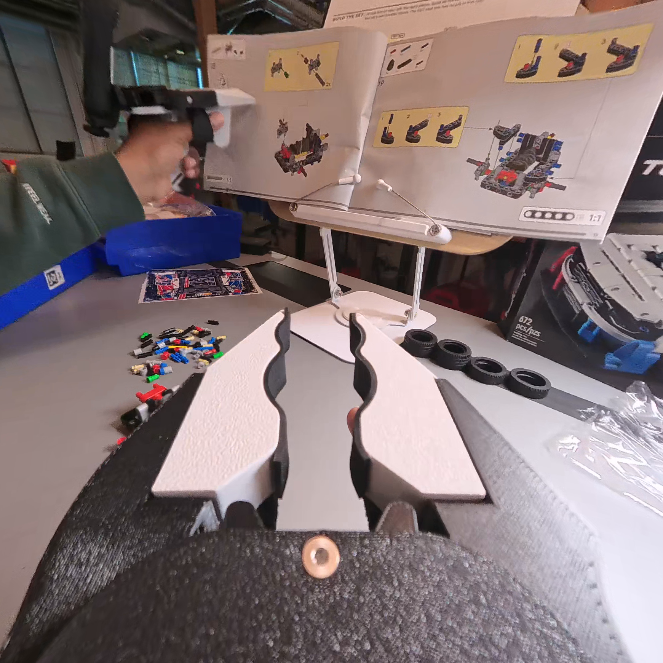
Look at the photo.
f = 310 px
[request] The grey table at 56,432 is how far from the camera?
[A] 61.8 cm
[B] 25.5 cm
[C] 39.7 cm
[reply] B
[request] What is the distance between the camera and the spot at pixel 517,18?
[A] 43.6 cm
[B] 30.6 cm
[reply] B
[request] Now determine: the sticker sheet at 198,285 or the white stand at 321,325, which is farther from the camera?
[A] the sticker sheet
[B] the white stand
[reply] A
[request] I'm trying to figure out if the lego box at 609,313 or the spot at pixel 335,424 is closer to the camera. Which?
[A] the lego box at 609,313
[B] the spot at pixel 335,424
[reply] B
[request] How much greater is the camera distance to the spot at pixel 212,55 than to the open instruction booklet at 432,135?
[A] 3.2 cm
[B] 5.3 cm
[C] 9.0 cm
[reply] C
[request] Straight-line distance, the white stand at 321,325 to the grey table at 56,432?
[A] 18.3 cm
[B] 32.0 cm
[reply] B
